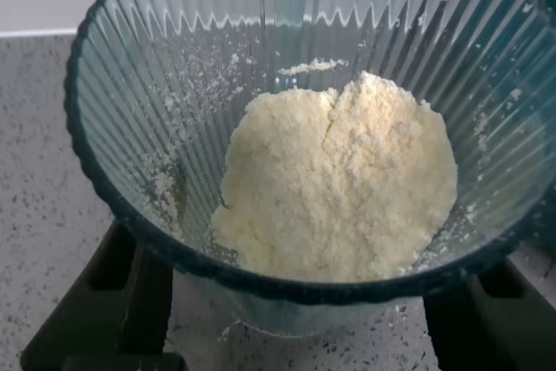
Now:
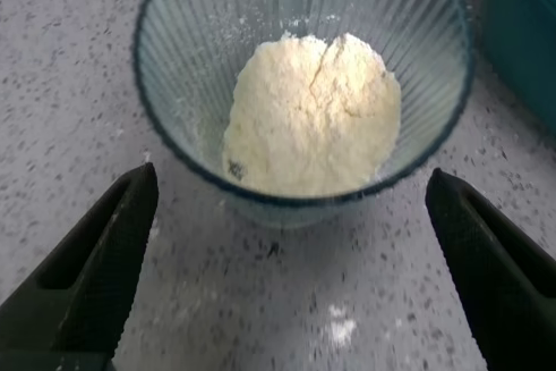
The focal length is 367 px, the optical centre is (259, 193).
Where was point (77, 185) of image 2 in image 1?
hidden
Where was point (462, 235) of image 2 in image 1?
on the gripper
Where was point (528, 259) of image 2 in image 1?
on the gripper
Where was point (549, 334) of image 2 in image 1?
on the gripper
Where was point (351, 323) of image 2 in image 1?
out of view
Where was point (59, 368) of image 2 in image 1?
on the gripper
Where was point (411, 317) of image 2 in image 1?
out of view
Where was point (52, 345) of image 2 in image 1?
on the gripper
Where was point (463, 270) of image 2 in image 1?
on the gripper
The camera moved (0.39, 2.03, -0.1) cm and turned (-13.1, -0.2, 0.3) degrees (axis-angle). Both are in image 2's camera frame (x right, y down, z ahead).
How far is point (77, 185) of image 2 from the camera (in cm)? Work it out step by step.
Same point in image 1: hidden, so can't triangulate
Estimated depth ≈ 19.6 cm
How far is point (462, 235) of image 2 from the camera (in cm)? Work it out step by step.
Same point in image 1: it moves with the camera, so can't triangulate
Estimated depth ≈ 9.9 cm
